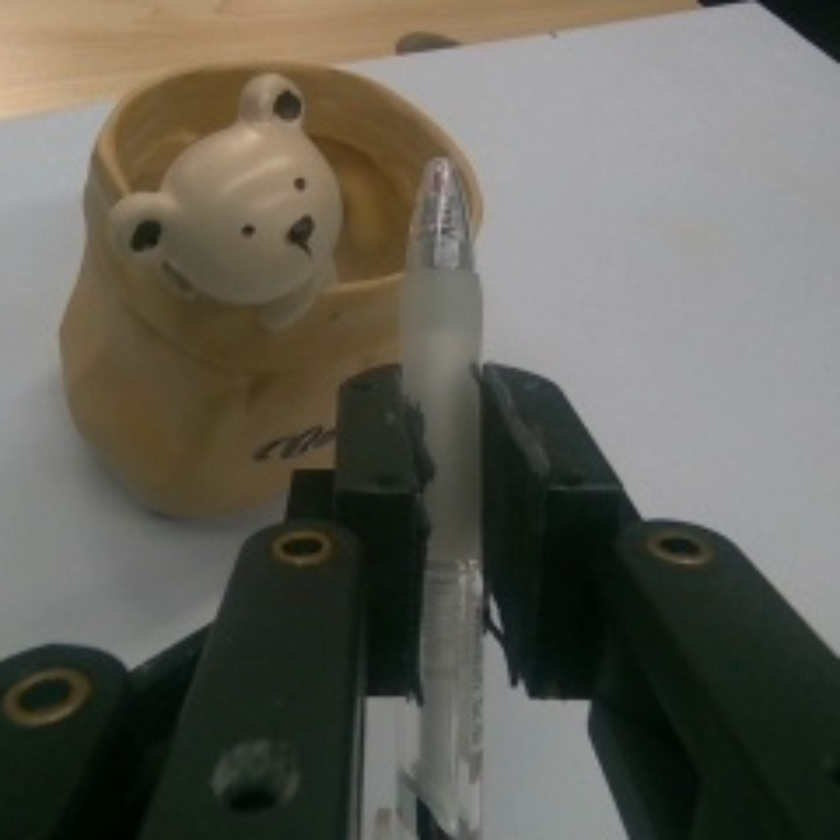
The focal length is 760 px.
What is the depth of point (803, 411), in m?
0.273
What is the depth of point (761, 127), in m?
0.380
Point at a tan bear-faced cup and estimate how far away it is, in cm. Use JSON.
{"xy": [257, 159], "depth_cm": 10.7}
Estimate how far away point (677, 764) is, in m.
0.064
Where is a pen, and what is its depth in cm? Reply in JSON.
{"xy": [439, 799], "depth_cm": 8.2}
